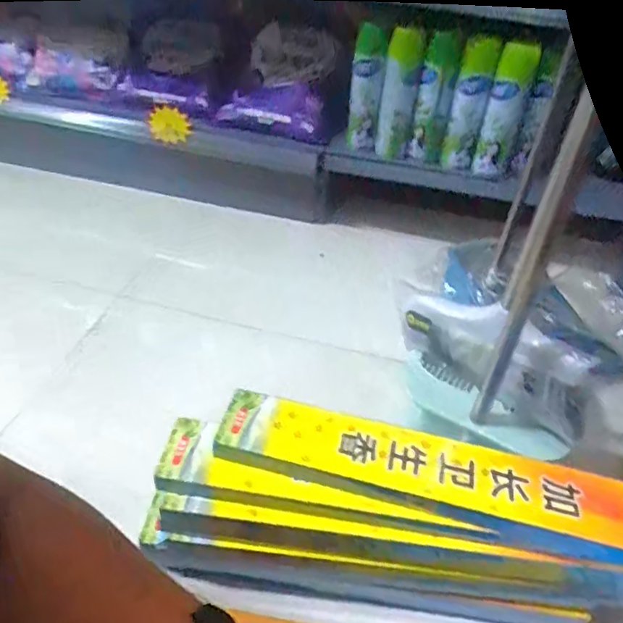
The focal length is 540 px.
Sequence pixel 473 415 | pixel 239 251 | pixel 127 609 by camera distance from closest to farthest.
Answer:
pixel 127 609
pixel 473 415
pixel 239 251

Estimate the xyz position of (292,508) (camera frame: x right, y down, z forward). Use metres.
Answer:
(-0.019, 0.200, 0.544)

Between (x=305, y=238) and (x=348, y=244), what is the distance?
0.330 ft

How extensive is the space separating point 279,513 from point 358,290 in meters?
0.814

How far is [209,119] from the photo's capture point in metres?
1.063

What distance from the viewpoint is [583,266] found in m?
0.994

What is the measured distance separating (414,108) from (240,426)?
0.704 meters

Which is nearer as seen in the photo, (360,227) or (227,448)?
(227,448)

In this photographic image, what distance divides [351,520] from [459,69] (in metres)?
0.775

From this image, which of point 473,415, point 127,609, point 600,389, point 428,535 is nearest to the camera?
point 127,609

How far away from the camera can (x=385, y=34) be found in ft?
3.037

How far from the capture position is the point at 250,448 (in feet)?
1.782

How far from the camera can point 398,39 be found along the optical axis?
943 mm

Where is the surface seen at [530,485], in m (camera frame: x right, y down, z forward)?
(0.215, 0.171, 0.528)

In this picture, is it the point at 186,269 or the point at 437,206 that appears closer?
the point at 437,206

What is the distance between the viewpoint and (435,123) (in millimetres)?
1005

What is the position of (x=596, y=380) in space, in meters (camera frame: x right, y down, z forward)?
(0.482, 0.117, 0.908)

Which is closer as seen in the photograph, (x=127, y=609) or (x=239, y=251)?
(x=127, y=609)

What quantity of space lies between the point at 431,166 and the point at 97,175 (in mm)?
829

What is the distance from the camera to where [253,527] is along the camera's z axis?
0.553 metres

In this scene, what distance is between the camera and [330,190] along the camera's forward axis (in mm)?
1179

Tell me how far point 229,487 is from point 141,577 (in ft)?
0.668

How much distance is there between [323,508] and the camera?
0.541 metres
